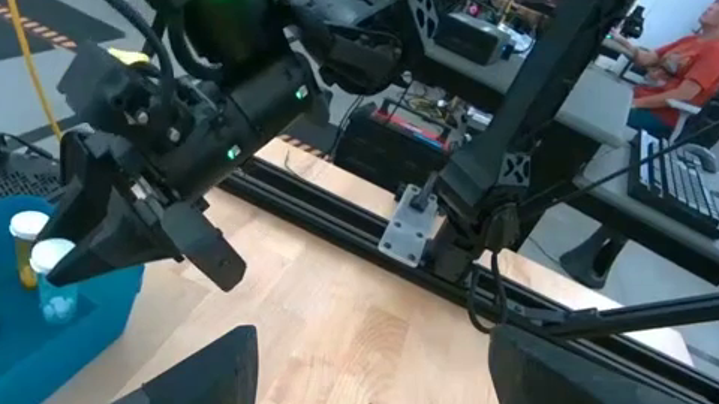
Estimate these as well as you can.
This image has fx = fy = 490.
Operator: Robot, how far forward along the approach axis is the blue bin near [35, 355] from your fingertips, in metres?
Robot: 0.148m
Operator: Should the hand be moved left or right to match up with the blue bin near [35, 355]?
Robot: left
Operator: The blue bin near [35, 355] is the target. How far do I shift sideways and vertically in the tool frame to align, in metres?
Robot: left by 0.184m, then down by 0.090m
